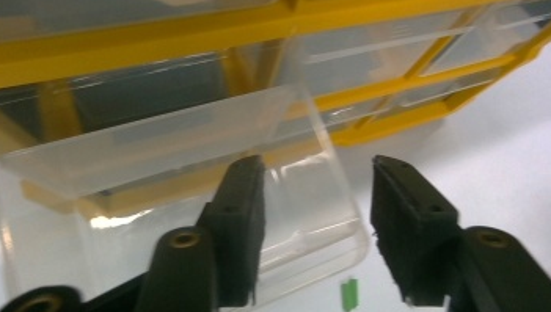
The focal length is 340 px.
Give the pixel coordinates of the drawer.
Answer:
(165, 179)

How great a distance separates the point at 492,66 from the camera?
0.291 metres

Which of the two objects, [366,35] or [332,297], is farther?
[332,297]

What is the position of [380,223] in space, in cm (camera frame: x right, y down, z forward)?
(3.0, 1.9, 9.5)

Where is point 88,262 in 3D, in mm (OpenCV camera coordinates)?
(-93, 53, 171)

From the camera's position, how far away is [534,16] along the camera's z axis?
7.85 inches

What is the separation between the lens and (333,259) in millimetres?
129

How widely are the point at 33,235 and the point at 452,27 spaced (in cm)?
22.1

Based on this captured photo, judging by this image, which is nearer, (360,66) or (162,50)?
(162,50)

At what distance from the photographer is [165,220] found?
30.6 centimetres

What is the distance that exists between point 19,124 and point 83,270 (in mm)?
71

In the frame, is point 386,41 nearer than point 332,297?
Yes

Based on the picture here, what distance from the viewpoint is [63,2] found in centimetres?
10.4

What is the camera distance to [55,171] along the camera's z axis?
0.139 m

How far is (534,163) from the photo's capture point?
16.17 inches

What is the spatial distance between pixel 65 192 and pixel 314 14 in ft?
0.453

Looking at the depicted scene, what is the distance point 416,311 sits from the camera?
1.063 feet

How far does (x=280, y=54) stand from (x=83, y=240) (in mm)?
135
